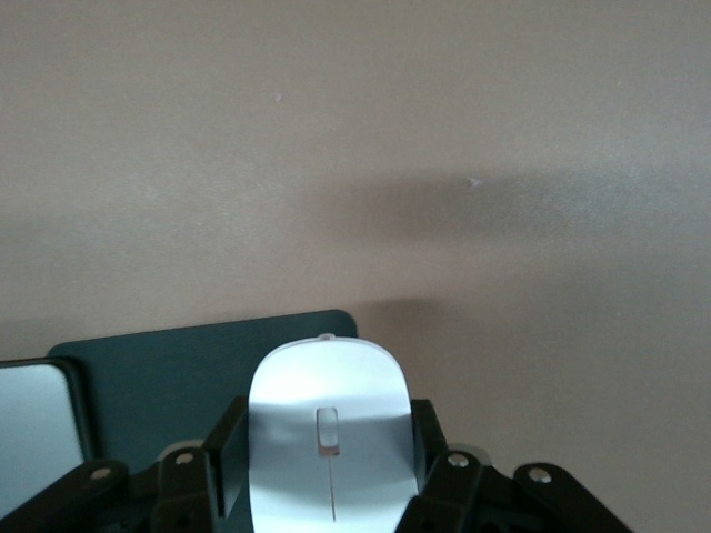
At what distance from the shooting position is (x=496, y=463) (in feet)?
0.766

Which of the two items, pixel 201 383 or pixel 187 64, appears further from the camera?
pixel 201 383

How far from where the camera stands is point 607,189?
214mm

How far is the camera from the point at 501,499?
0.106m

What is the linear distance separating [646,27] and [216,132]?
21.2cm

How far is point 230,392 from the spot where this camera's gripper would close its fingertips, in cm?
8.3

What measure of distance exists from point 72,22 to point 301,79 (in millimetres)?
109

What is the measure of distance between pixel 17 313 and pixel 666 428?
0.348m

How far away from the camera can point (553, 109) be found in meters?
0.208

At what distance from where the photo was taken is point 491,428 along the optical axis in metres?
0.231

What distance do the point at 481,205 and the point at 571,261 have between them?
0.055 meters

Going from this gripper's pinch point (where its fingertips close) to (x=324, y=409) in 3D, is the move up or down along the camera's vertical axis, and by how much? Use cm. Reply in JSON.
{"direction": "up", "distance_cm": 1.9}

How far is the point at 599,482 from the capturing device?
0.236 metres

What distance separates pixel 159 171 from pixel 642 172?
239 mm

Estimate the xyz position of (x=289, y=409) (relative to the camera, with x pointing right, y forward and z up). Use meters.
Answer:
(-0.022, 0.137, -0.044)

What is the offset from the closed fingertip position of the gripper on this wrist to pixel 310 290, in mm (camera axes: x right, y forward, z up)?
(-14, 54, 53)

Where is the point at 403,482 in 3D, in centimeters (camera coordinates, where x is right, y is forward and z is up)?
(1.4, 13.5, -6.7)

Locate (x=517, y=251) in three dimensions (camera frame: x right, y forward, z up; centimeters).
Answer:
(8.0, 21.8, 1.0)

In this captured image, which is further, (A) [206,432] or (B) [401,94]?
(A) [206,432]

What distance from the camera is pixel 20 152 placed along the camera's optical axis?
0.207 meters

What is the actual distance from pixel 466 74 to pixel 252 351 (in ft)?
0.568

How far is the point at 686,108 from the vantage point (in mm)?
209

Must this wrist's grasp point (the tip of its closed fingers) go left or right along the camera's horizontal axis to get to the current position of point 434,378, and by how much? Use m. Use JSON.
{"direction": "right", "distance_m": 0.050}

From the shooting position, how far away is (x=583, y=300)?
8.72 inches
